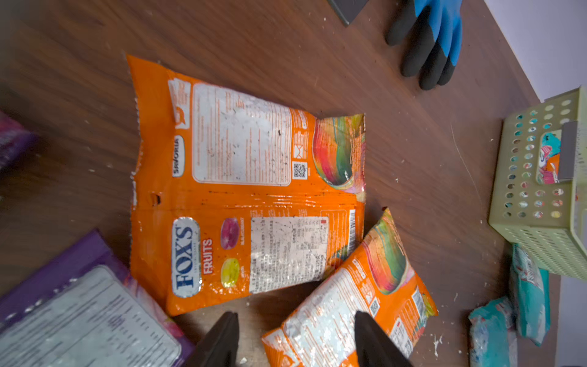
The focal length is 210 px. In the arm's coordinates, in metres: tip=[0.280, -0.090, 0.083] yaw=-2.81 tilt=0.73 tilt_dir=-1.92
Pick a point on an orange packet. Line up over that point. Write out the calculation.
Orange packet: at (247, 216)
Going straight down, the gripper lands at: (257, 285)
Gap right in the image ≈ -0.008 m
Gap up in the image ≈ 0.043 m
Image right, in the arm's axes = (cos(yaw), sin(yaw)) = (cos(-2.81), sin(-2.81)) = (-0.946, -0.326)
Image up, in the arm's axes = (-sin(yaw), cos(yaw)) = (0.326, -0.946)
Move = gap right × image right + gap up × image up = -0.008 × (-0.946, -0.326) + 0.043 × (0.326, -0.946) = (0.022, -0.038) m
Target = tip + move = (0.280, -0.090) + (0.022, -0.038) = (0.302, -0.128) m
Distance to move = √(0.022² + (-0.038)²) = 0.044 m
Lined up to begin with (within 0.02 m)? 0.044 ≥ 0.02, so no
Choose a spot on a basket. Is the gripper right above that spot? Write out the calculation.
Basket: at (537, 212)
Going straight down, the gripper lands at: (257, 285)
Gap right in the image ≈ 0.376 m
Gap up in the image ≈ 0.047 m
Image right, in the arm's axes = (cos(yaw), sin(yaw)) = (cos(-2.81), sin(-2.81)) = (-0.946, -0.326)
Image up, in the arm's axes = (-sin(yaw), cos(yaw)) = (0.326, -0.946)
Move = gap right × image right + gap up × image up = 0.376 × (-0.946, -0.326) + 0.047 × (0.326, -0.946) = (-0.340, -0.167) m
Target = tip + move = (0.280, -0.090) + (-0.340, -0.167) = (-0.060, -0.257) m
Distance to move = √((-0.340)² + (-0.167)²) = 0.379 m
Lined up (within 0.02 m)? 0.379 ≥ 0.02, so no
